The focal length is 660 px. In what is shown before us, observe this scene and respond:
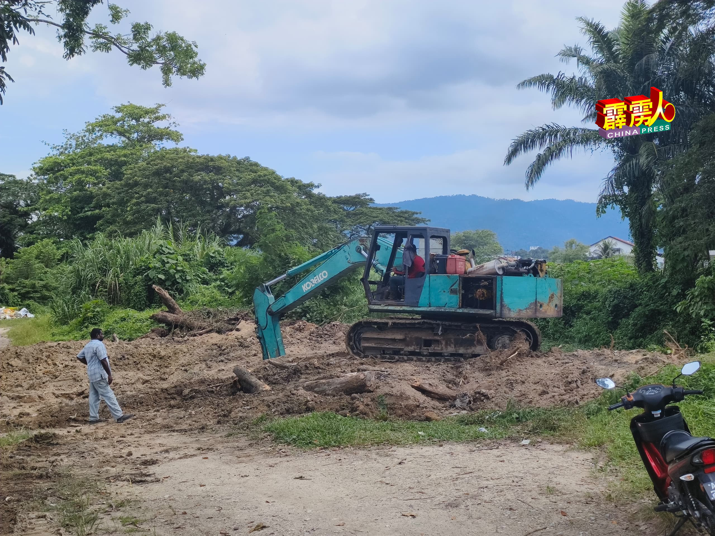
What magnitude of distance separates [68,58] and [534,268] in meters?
8.91

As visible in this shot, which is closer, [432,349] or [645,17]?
[432,349]

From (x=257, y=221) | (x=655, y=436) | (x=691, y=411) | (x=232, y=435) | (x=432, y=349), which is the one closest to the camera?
(x=655, y=436)

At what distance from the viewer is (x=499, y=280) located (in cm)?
1239

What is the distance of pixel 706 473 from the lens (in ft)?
13.0

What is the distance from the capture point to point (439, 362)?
13070 millimetres

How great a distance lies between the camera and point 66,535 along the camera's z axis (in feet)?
16.6

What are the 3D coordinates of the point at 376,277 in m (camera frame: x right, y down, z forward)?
(0.40, 0.19, 13.94)

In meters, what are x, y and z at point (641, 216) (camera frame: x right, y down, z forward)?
(9.12, -1.66, 21.28)

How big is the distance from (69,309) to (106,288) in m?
1.40

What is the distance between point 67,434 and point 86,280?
50.7 ft

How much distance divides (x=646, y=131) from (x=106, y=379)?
58.8ft

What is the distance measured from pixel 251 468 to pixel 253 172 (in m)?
30.7

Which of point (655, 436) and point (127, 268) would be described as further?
point (127, 268)

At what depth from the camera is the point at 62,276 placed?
25.3 metres

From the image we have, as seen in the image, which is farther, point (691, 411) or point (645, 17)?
point (645, 17)

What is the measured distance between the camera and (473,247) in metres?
69.4

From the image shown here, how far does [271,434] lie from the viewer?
8.13 metres

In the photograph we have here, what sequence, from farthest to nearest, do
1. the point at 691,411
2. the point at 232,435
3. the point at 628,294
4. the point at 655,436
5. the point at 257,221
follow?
the point at 257,221, the point at 628,294, the point at 232,435, the point at 691,411, the point at 655,436

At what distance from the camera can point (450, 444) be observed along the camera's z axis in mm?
7391

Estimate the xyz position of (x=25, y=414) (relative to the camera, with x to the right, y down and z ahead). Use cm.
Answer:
(-507, 224, 1012)

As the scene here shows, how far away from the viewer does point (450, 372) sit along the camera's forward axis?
455 inches

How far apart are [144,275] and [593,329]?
14.5 metres
